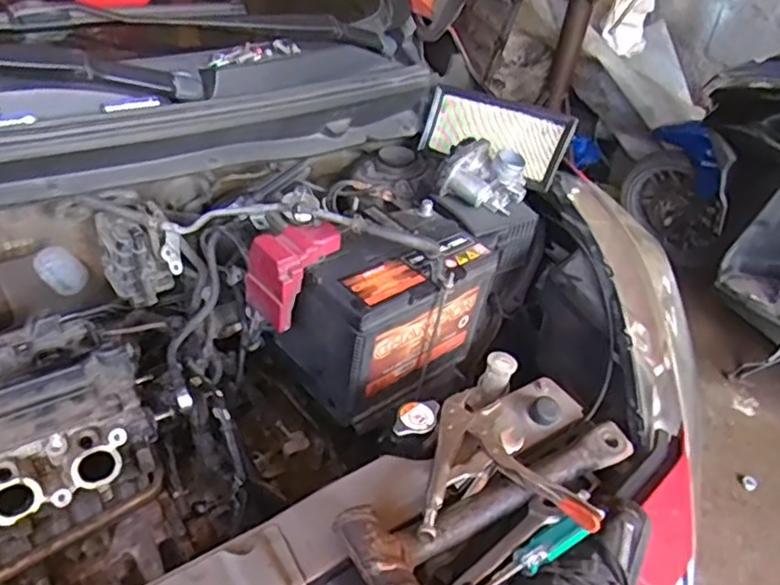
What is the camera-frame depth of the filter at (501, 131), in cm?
104.1
